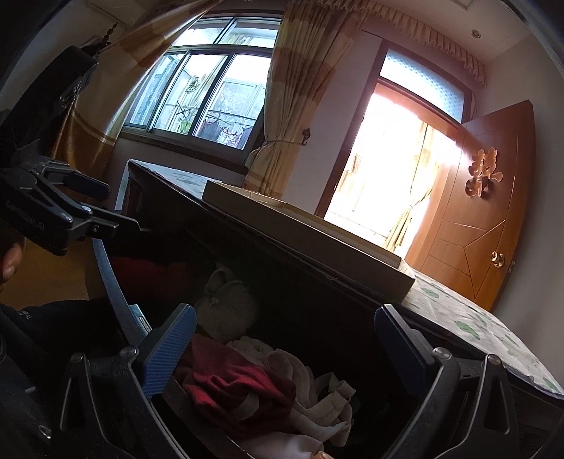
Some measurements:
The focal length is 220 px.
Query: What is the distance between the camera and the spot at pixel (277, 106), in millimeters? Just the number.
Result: 1187
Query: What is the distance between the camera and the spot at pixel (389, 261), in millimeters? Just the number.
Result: 406
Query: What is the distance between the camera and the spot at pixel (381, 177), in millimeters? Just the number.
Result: 2732
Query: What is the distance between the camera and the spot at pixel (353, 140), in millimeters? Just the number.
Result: 1265
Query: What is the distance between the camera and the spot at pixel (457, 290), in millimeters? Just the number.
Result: 810
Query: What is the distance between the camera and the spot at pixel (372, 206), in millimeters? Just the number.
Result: 2846
